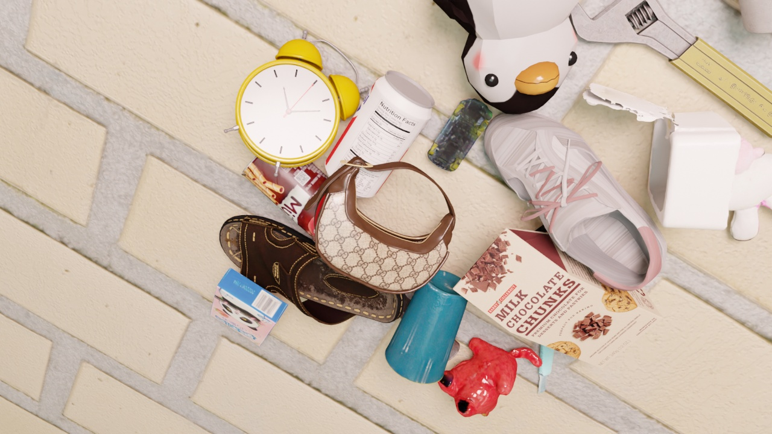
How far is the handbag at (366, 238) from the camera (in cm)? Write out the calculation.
Edges: (303, 209), (454, 209)
Physical span parallel to the image plane ≈ 16.5 cm
Apparent span = 454 − 303 = 151 px
Focal length ≈ 550 px
Distance from the camera = focal length × physical span ÷ apparent span = 550 × 16.5 ÷ 151 = 60.1 cm
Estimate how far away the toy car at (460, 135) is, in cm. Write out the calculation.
Edges: (482, 101), (438, 166)
Physical span parallel to the image plane ≈ 8.6 cm
Apparent span = √((482 − 438)² + (166 − 101)²) = 78 px
Distance from the camera = focal length × physical span ÷ apparent span = 550 × 8.6 ÷ 78 = 60.6 cm
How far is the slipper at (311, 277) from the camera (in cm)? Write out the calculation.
Edges: (222, 225), (389, 323)
Physical span parallel to the image plane ≈ 24.5 cm
Apparent span = √((389 − 222)² + (323 − 225)²) = 194 px
Distance from the camera = focal length × physical span ÷ apparent span = 550 × 24.5 ÷ 194 = 69.5 cm
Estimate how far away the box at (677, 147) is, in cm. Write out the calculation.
Edges: (592, 83), (724, 229)
Physical span parallel to the image plane ≈ 18.9 cm
Apparent span = √((724 − 592)² + (229 − 83)²) = 197 px
Distance from the camera = focal length × physical span ÷ apparent span = 550 × 18.9 ÷ 197 = 52.8 cm
